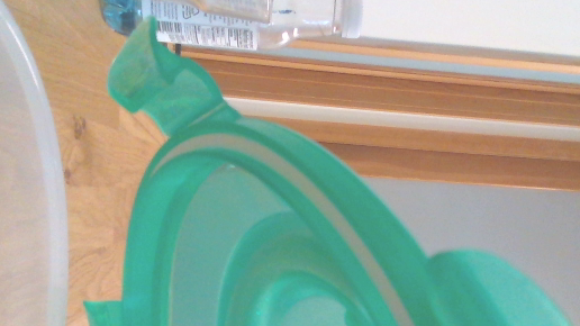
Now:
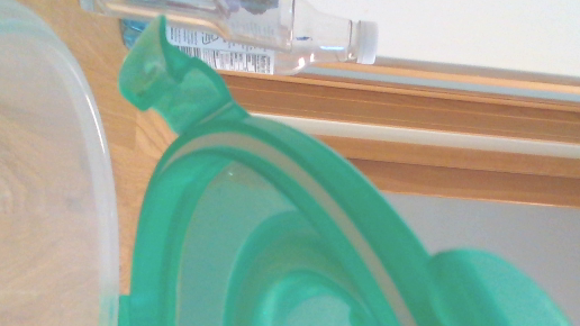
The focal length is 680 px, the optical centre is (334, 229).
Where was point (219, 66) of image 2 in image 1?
[201, 42]
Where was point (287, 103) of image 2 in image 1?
[285, 89]
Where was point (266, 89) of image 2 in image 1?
[265, 75]
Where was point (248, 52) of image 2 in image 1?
[230, 26]
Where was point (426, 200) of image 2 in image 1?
[427, 185]
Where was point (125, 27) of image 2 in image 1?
[105, 3]
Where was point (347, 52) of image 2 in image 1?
[332, 26]
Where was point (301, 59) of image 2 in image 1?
[285, 33]
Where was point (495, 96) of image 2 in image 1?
[495, 79]
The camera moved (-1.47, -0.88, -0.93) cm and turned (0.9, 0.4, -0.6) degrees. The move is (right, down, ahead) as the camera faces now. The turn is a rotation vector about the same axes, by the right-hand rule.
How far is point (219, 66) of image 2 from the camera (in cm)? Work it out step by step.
In image 1: (201, 42)
Lens distortion: small
Without the rotation = (201, 42) rotated by (-0.9, -0.4, 0.6) degrees = (199, 52)
Shift in x = 199 - 219 = -20 px
Pixels from centre = 199 - 334 = -135 px
Depth = (focal length * move right - pixels from centre * move ahead) / shift = (680 * (-1.47) - (-135) * (-0.93)) / (-20) = (-999.6 - 125.55) / (-20) = -1125.15 / (-20) = 56.3 cm
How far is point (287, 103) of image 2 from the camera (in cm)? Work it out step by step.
In image 1: (285, 89)
Lens distortion: small
Without the rotation = (285, 89) rotated by (-0.9, -0.4, 0.6) degrees = (282, 100)
Shift in x = 282 - 287 = -5 px, too small to triangulate
Estimated depth ≈ 224.5 cm
